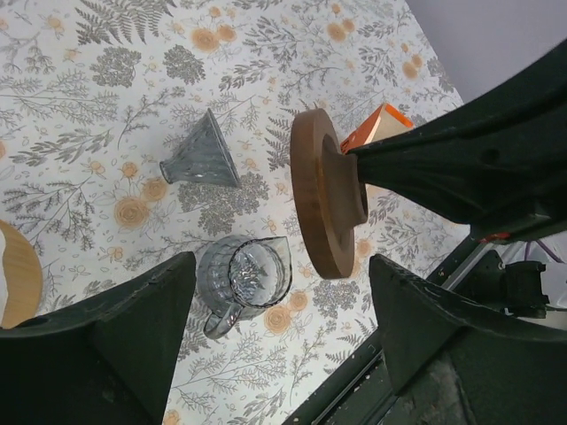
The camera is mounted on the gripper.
1. pointing line of jaws within 0.043 m of the round wooden collar at x=330, y=195
Yes.
